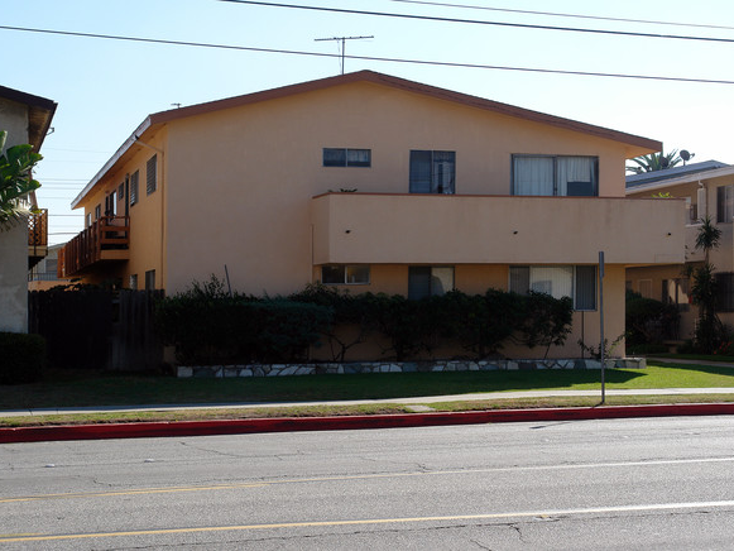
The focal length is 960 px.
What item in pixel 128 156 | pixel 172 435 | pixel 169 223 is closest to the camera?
pixel 172 435

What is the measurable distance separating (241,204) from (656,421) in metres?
12.1

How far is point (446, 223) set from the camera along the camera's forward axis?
2398 centimetres

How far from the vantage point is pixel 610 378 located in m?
22.0

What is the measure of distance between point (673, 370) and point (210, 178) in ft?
41.2

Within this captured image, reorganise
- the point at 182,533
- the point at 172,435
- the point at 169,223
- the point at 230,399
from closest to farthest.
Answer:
1. the point at 182,533
2. the point at 172,435
3. the point at 230,399
4. the point at 169,223

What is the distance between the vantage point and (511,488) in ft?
30.6

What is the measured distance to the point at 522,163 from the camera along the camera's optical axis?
84.9 feet

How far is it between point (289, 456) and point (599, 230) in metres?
15.2

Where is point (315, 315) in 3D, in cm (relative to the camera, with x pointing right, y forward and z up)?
(-122, 2256, -93)

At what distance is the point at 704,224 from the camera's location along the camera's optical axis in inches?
1272

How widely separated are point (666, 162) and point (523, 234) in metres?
34.7

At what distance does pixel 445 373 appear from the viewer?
22944 mm

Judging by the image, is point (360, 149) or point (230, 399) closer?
point (230, 399)

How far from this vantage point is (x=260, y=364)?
73.5ft

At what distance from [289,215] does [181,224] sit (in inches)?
108

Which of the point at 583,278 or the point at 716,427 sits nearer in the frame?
the point at 716,427

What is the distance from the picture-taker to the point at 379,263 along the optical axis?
941 inches

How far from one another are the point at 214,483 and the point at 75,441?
472cm

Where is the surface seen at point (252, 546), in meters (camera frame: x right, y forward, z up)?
(-0.84, 6.98, -1.97)

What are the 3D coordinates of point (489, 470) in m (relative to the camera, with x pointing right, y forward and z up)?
(1.33, 10.43, -2.12)

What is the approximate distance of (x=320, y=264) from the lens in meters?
24.3

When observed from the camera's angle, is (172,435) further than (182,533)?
Yes
